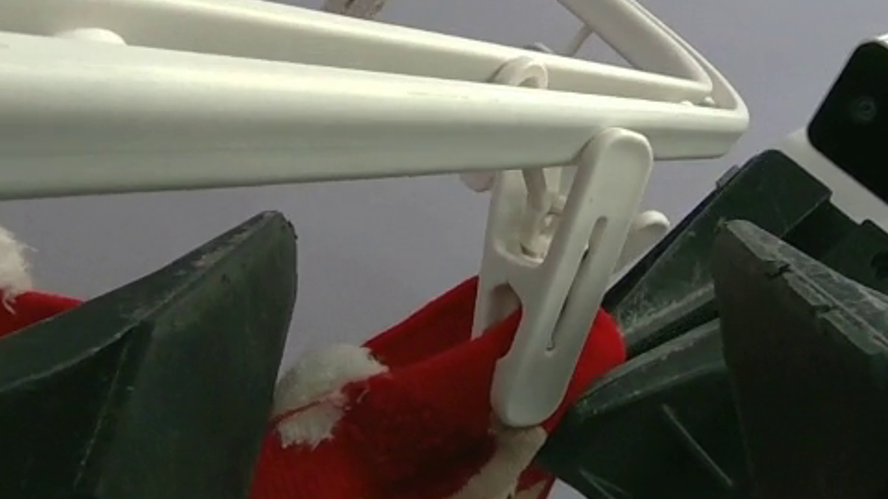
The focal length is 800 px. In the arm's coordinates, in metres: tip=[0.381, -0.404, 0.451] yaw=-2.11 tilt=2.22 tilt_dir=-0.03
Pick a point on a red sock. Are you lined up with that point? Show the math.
Red sock: pixel (396, 438)
Going straight down, the gripper lands at: (498, 241)
Error right in the image ≈ 0.005 m, ignoring height (the point only appears left of the landing spot because of the viewpoint)
Error up in the image ≈ 0.005 m, ignoring height (the point only appears below the landing spot because of the viewpoint)
Image right, in the arm's axes = (cos(yaw), sin(yaw)) = (cos(-2.11), sin(-2.11)) = (-0.513, -0.858)
Image up, in the arm's axes = (-sin(yaw), cos(yaw)) = (0.858, -0.513)
Move = error right × image right + error up × image up = 0.005 × (-0.513, -0.858) + 0.005 × (0.858, -0.513) = (0.002, -0.007) m
New position = tip + move = (0.381, -0.404) + (0.002, -0.007) = (0.383, -0.411) m
Distance to move = √(0.002² + (-0.007)²) = 0.007 m
Lined up (within 0.02 m)? 0.007 < 0.02, so yes
